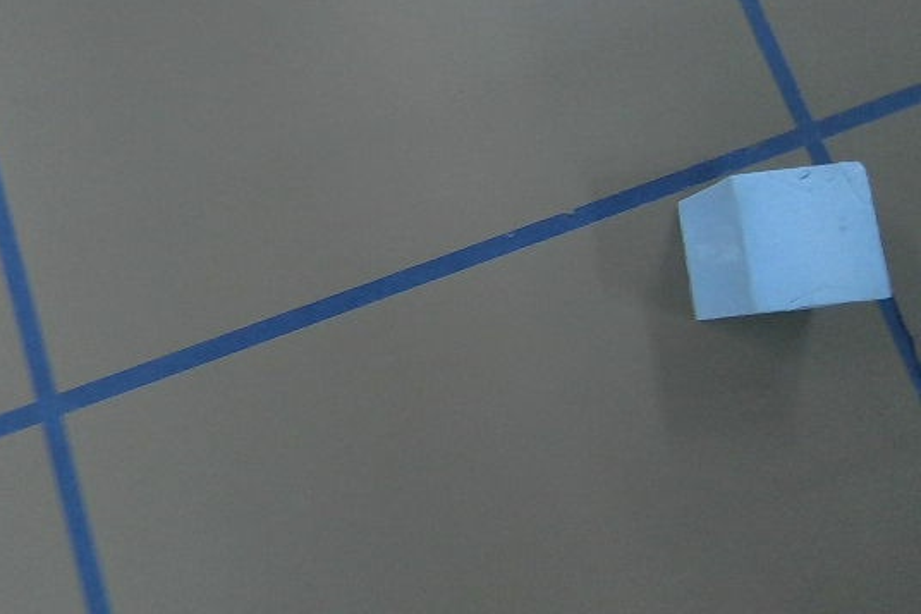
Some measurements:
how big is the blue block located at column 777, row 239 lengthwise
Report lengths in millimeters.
85mm.
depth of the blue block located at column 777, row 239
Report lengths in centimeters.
35.7cm.
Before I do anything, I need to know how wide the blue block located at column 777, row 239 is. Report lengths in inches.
2.3in.
